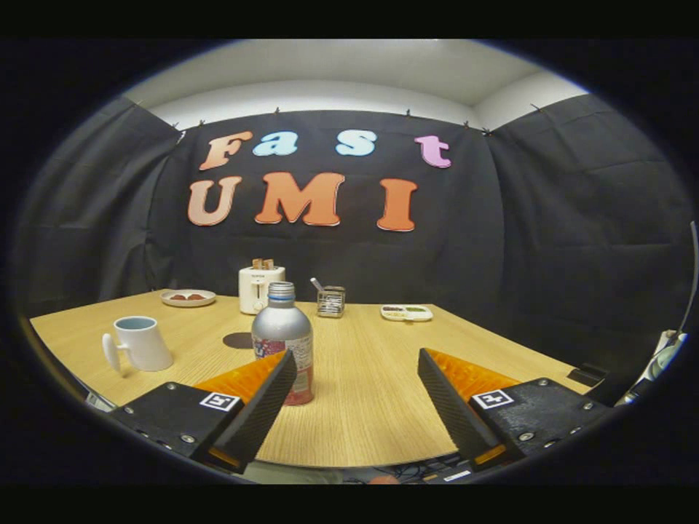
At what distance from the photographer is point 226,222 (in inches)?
36.76

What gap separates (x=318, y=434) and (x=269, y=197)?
38.61 inches

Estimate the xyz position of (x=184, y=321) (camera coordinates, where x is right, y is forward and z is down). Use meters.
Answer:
(-0.448, 0.499, 0.182)

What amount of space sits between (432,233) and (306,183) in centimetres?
59.2

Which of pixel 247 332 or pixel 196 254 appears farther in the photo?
pixel 196 254

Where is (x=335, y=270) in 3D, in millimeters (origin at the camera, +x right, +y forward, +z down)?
(-57, 936, 38)

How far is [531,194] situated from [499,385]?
1061 mm

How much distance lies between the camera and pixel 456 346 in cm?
45.0

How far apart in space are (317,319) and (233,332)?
26.6 centimetres

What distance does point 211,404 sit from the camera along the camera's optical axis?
0.062 metres

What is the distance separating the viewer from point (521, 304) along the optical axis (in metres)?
0.768

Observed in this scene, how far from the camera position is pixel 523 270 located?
789 mm

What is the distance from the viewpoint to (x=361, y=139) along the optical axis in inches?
38.13

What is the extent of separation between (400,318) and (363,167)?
738 millimetres

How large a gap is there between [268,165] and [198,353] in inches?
37.10

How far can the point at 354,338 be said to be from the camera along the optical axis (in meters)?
0.519

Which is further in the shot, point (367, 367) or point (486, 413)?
point (367, 367)

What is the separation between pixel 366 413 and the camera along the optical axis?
0.227 meters

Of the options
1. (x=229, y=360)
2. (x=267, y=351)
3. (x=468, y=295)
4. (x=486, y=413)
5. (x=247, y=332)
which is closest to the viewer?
(x=486, y=413)

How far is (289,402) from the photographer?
23.1 cm

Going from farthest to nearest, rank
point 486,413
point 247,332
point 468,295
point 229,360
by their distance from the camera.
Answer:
point 468,295, point 247,332, point 229,360, point 486,413

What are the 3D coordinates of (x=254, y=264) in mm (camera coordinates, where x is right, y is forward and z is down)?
(-323, 754, 9)

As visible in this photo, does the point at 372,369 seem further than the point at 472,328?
No
